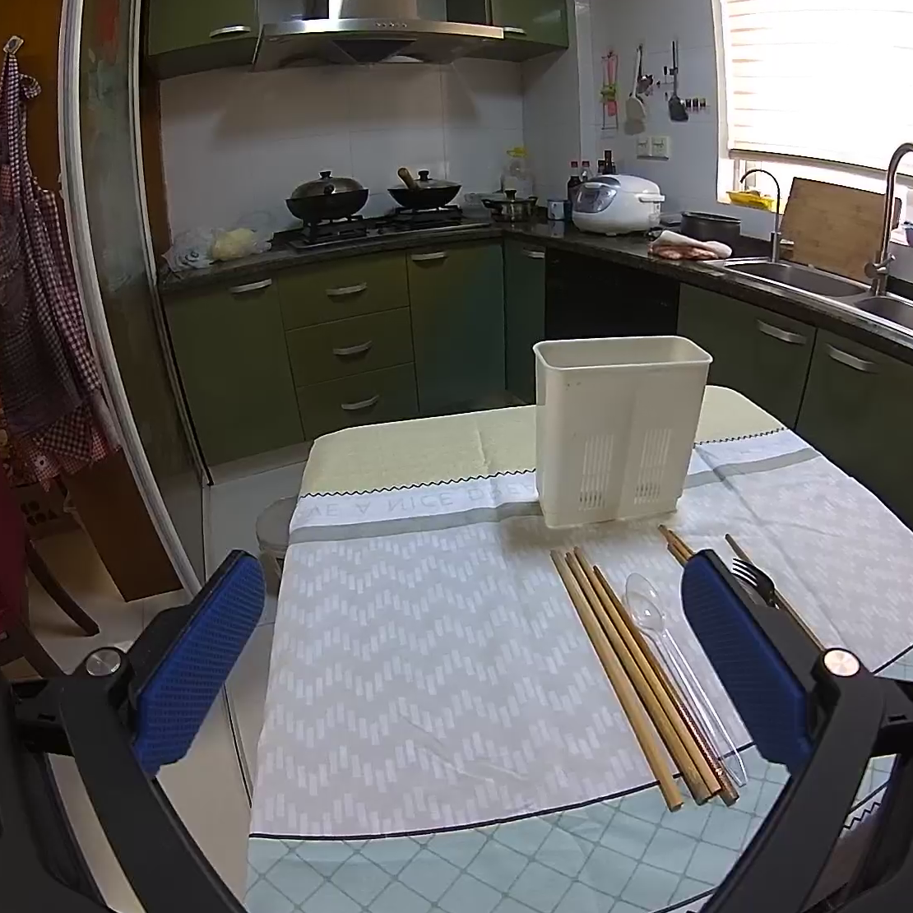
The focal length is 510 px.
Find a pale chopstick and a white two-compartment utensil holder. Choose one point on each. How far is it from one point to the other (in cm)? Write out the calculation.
Pale chopstick: at (588, 617), depth ≈ 35.1 cm
White two-compartment utensil holder: at (615, 401), depth ≈ 38.7 cm
Offset across the image ≈ 16.4 cm
Depth offset = 38.7 - 35.1 = 3.6 cm
Total distance = √(offset across the image² + depth offset²) = √(16.4² + 3.6²) = 16.8 cm
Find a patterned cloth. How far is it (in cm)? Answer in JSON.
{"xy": [48, 379], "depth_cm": 82.6}
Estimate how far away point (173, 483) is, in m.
1.235
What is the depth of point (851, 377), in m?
0.797
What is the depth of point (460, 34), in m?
1.540
